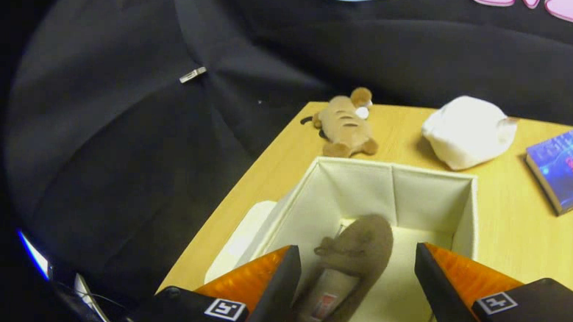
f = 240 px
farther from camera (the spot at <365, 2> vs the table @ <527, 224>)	the spot at <365, 2>
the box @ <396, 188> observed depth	259 mm
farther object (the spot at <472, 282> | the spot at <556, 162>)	the spot at <556, 162>
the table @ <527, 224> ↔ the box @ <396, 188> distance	258 mm
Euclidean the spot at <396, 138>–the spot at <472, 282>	475 mm
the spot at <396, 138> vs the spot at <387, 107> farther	the spot at <387, 107>
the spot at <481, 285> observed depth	67 mm
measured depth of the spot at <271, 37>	699 mm
